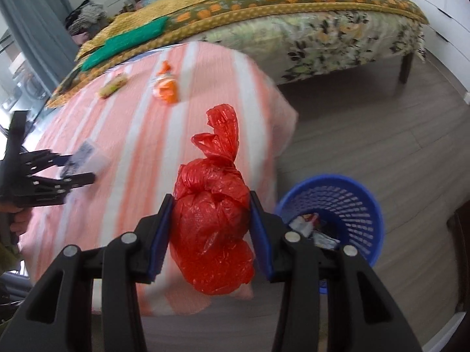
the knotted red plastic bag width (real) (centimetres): 4.4
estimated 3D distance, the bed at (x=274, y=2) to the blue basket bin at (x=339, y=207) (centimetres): 64.7
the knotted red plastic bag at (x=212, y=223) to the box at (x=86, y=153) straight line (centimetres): 25.1
